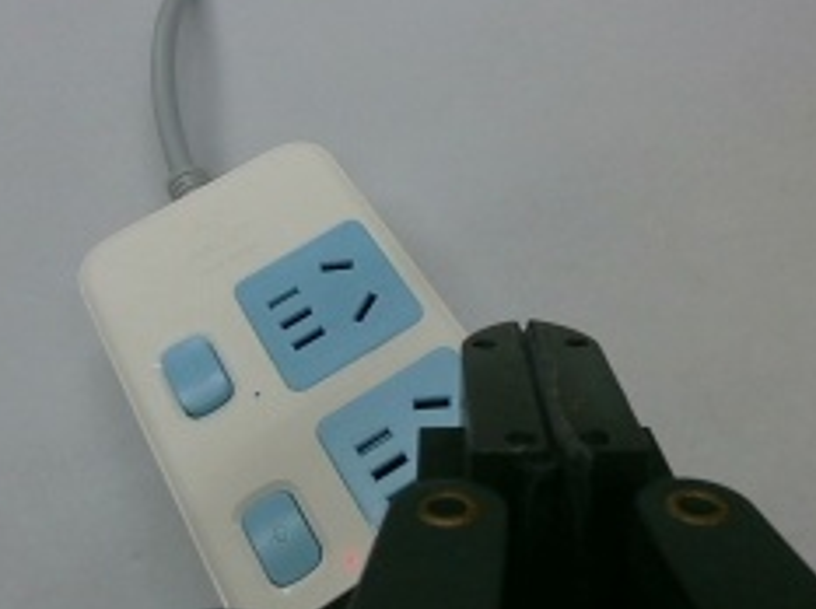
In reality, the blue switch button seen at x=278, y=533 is 11mm wide.
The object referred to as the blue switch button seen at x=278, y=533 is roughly 18mm long.
